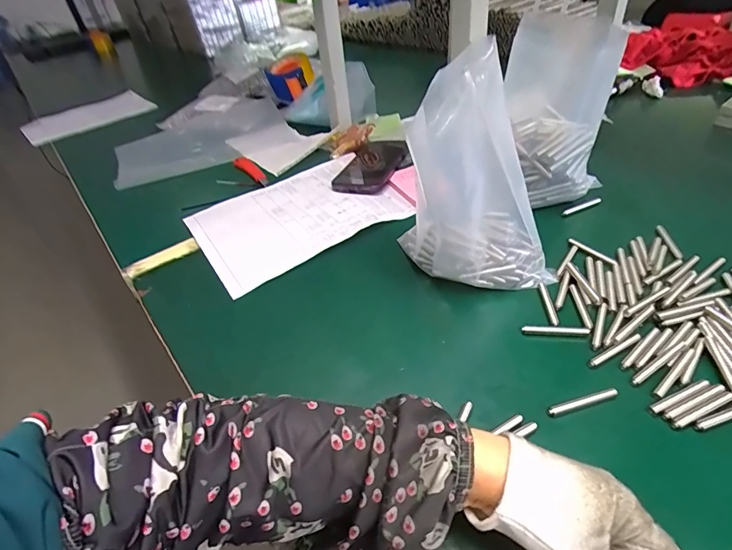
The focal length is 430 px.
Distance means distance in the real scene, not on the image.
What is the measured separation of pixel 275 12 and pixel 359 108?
124.6cm

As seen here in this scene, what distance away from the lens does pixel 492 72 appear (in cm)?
39.9

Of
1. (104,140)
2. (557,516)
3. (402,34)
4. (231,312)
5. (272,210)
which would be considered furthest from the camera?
(402,34)

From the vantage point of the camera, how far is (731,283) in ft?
1.394

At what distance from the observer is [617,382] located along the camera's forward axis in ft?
1.170

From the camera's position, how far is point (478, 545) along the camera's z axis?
0.274 m

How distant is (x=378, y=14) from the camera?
139.9 centimetres

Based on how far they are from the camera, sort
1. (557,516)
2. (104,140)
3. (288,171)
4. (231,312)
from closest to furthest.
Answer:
1. (557,516)
2. (231,312)
3. (288,171)
4. (104,140)

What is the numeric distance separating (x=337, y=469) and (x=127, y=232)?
1.035m

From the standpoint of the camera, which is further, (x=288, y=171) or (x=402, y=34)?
(x=402, y=34)

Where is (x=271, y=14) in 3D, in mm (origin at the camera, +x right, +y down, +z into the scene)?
(-376, -1040, 1702)

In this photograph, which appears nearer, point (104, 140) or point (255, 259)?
point (255, 259)

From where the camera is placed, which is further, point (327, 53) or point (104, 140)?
point (104, 140)

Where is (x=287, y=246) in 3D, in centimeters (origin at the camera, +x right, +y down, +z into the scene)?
(-12.4, -4.5, 67.7)

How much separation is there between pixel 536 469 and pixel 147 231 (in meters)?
1.030

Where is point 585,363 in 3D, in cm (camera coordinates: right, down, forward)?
(19.2, 7.8, 37.3)

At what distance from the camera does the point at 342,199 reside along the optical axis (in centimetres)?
62.1

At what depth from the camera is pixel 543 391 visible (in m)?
0.354

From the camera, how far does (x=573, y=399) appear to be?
0.346m

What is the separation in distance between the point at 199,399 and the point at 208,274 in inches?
11.06

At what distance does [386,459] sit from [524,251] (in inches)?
11.30

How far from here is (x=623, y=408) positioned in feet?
1.109

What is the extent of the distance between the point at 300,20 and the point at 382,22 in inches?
29.45
